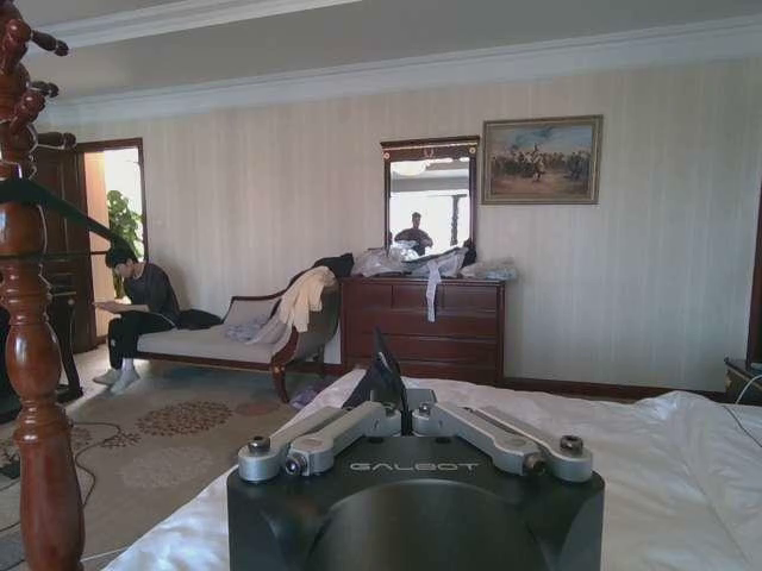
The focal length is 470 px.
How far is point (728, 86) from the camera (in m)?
3.00
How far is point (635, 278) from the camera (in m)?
3.28
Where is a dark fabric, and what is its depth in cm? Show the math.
Position in the image: (149, 290)
Edges: (140, 277), (175, 322)
Apparent span = √((175 − 140)² + (322 − 277)²) = 57 px
True span ≈ 47.7 cm
Distance = focal length × true span ÷ apparent span = 470 × 47.7 ÷ 57 = 393.3 cm
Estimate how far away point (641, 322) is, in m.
3.30
